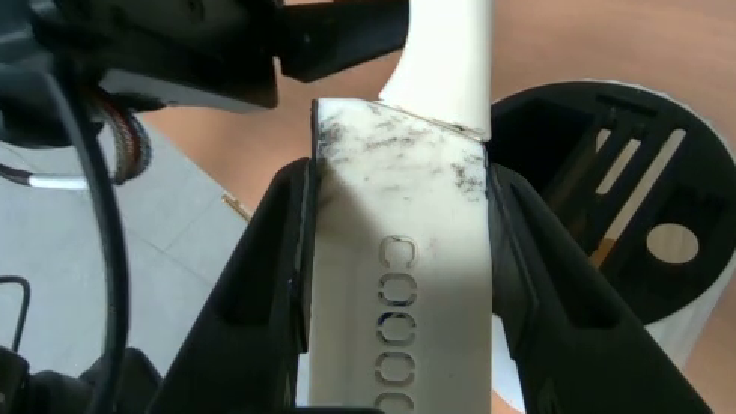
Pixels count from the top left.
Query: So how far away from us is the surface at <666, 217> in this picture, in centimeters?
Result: 23.0cm
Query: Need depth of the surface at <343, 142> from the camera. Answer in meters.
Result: 0.133m
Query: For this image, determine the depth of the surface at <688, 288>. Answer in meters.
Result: 0.211m
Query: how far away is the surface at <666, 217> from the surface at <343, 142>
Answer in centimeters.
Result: 17.6cm
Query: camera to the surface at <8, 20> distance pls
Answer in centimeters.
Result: 12.8cm
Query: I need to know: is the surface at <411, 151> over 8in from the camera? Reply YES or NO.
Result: NO
